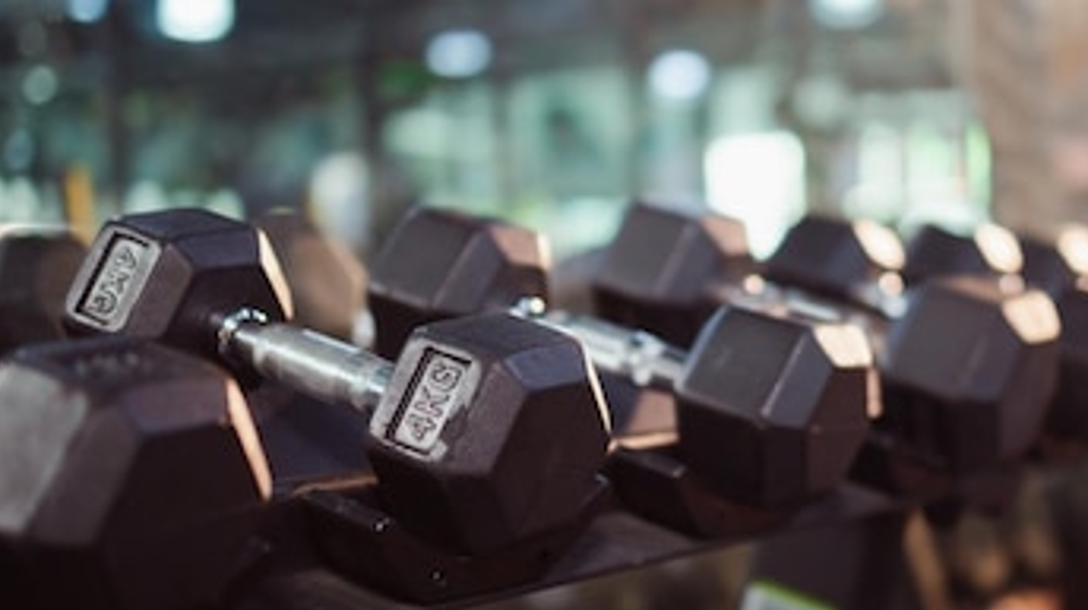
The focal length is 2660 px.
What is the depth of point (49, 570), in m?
0.757
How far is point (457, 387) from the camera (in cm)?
84.6
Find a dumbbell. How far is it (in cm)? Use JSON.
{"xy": [431, 406], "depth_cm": 85.2}
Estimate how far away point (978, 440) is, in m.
1.128
